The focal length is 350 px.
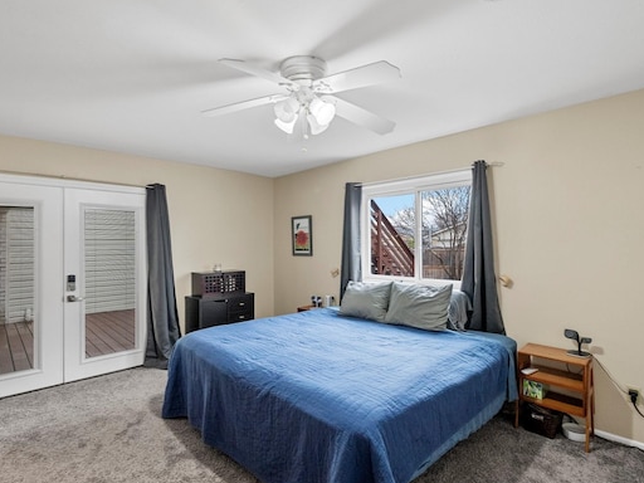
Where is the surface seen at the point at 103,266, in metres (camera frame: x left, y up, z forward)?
(2.44, -0.27, 3.93)

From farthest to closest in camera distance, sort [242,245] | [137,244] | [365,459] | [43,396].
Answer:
[242,245], [137,244], [43,396], [365,459]

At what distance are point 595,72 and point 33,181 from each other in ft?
15.4

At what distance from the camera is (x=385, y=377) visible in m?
1.99

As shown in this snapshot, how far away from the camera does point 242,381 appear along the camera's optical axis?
2.16 metres

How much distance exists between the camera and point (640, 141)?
2.48 m

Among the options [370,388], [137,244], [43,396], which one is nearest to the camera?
[370,388]

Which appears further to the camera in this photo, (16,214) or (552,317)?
(16,214)

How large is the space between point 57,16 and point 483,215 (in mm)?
3171

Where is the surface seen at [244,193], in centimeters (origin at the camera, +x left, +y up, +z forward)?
(113, 71, 518)

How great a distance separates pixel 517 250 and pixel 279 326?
2156mm

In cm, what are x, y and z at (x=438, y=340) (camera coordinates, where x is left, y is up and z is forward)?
(-89, -76, 274)

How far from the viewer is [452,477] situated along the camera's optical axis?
2.15 metres

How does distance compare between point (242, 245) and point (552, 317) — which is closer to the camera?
point (552, 317)

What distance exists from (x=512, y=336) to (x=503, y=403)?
1.94 ft

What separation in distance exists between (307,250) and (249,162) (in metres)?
1.42

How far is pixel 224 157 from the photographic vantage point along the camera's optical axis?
428 cm

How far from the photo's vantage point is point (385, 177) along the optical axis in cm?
406

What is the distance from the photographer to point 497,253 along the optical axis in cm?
318

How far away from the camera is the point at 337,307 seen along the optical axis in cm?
402

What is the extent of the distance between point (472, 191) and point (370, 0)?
84.5 inches

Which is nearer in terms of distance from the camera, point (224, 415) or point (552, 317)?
point (224, 415)

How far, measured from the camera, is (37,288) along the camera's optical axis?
345 centimetres
